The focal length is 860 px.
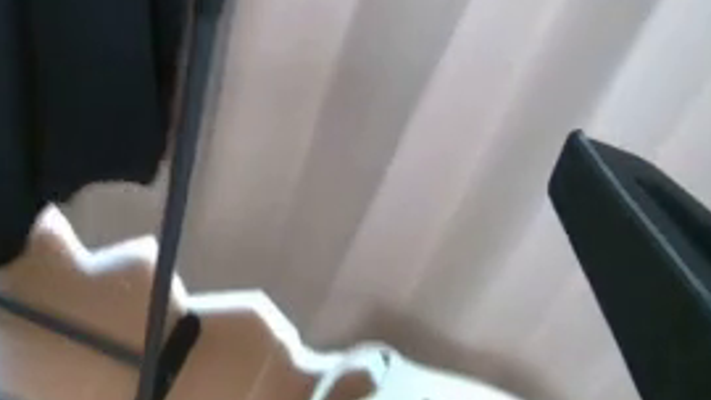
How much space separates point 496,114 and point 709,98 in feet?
0.667

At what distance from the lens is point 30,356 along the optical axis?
47.38 inches

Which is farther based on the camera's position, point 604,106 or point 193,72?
point 604,106

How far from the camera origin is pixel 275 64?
1013mm

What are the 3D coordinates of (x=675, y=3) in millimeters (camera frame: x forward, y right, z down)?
(844, 284, -179)

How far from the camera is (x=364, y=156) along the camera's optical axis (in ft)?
3.514

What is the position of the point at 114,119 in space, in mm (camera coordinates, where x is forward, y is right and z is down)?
(897, -260, -88)

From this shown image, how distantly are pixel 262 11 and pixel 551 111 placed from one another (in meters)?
0.331

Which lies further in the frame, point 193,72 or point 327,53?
point 327,53

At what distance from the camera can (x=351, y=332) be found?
4.319 ft

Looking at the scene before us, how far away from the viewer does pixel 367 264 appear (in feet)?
3.937

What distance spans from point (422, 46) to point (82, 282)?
2.242ft

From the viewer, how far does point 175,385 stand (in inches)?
49.31

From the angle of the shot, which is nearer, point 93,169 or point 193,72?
point 193,72

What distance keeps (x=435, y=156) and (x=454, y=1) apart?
20.9 centimetres

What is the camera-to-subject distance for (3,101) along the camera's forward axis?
0.794 metres

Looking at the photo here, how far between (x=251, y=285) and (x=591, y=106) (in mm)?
605

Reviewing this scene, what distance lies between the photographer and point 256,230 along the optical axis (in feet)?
4.055

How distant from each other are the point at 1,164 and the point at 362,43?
1.367ft

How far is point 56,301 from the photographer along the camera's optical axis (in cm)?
126.9

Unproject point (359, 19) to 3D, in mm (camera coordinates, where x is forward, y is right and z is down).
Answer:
(950, 1, -197)
